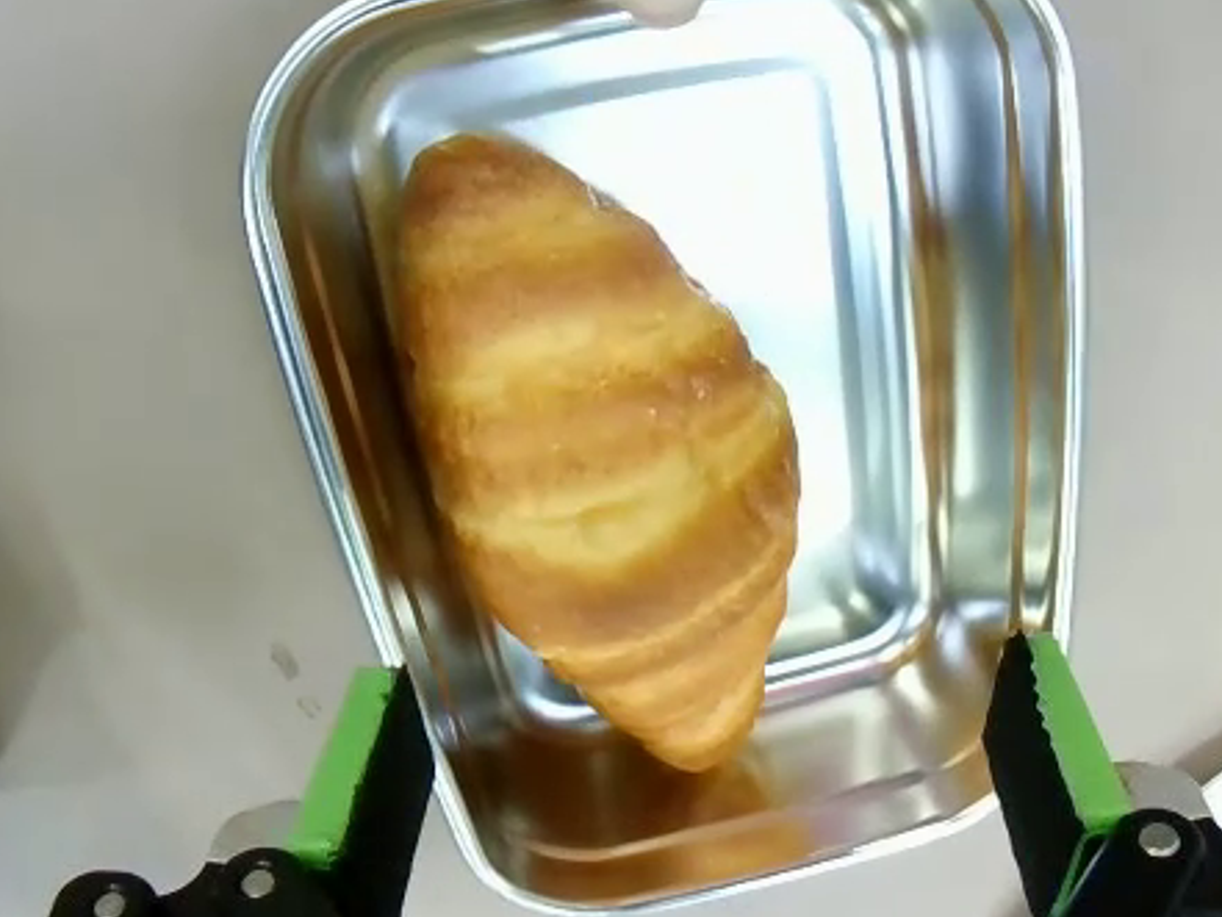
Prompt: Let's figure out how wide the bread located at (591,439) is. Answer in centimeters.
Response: The bread located at (591,439): about 6.7 centimeters.

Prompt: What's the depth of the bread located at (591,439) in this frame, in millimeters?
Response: Roughly 167 millimeters.

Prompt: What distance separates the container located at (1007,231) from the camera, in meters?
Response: Looks like 0.167 meters.

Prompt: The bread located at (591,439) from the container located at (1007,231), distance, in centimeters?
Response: Roughly 8.1 centimeters.

